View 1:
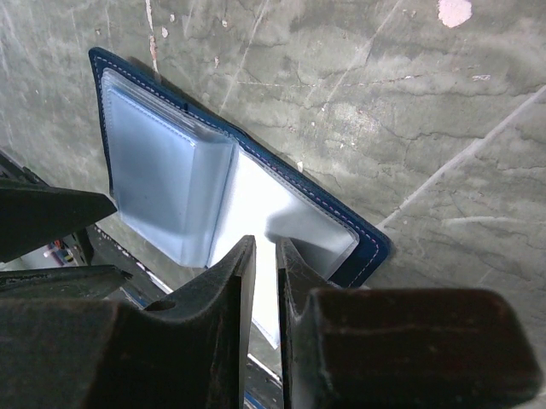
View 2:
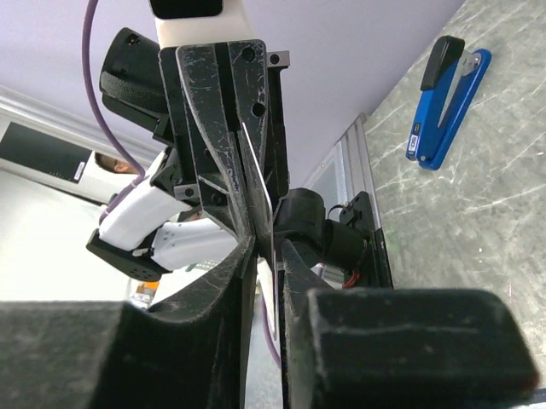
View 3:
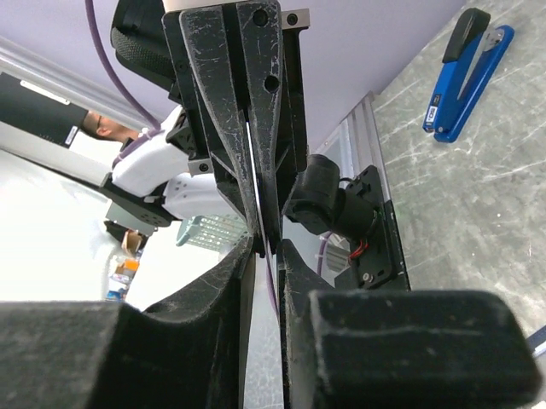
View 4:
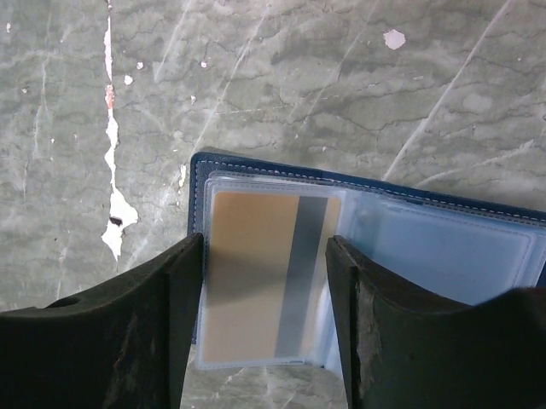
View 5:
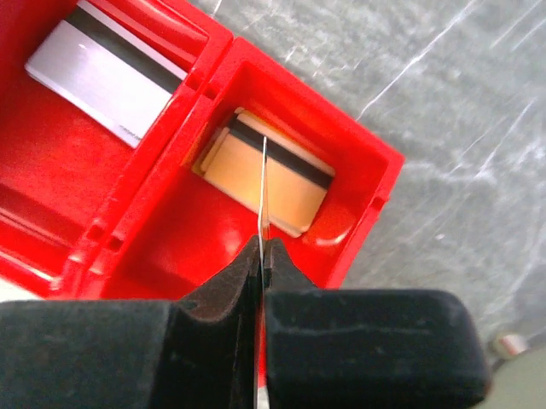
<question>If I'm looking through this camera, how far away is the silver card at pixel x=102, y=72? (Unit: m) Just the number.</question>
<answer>0.213</answer>
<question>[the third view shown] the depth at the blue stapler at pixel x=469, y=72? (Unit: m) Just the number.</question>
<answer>0.398</answer>
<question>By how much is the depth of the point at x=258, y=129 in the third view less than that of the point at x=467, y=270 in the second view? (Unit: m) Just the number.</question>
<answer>0.158</answer>
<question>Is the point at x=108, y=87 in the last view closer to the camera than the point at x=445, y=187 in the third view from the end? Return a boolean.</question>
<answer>True</answer>
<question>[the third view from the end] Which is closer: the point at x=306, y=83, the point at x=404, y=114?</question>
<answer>point at x=404, y=114</answer>
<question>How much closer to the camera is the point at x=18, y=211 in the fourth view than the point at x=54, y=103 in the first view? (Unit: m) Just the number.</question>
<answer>0.063</answer>
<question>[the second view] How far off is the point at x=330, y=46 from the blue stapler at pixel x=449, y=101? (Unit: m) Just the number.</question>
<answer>0.239</answer>
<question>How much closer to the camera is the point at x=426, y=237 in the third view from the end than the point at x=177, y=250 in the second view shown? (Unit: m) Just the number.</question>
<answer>0.085</answer>
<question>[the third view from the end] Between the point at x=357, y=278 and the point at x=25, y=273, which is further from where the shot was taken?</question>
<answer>point at x=25, y=273</answer>
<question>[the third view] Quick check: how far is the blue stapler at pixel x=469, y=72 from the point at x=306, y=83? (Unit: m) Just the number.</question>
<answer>0.312</answer>
